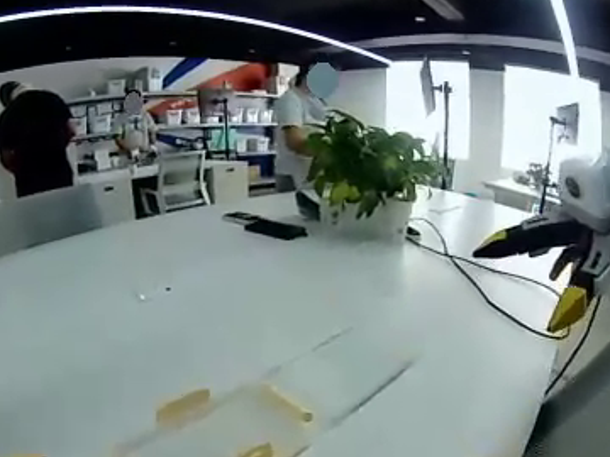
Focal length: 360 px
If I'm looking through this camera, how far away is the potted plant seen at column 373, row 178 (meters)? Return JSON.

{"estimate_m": 0.894}

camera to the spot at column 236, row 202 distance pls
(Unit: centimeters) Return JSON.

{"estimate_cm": 137.2}

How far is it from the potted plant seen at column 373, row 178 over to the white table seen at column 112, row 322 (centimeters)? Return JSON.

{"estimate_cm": 67.9}

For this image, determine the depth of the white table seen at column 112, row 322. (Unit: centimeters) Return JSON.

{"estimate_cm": 48.1}

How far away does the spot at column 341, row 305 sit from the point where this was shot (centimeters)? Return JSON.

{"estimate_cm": 57.2}

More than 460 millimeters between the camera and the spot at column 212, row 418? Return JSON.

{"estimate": false}

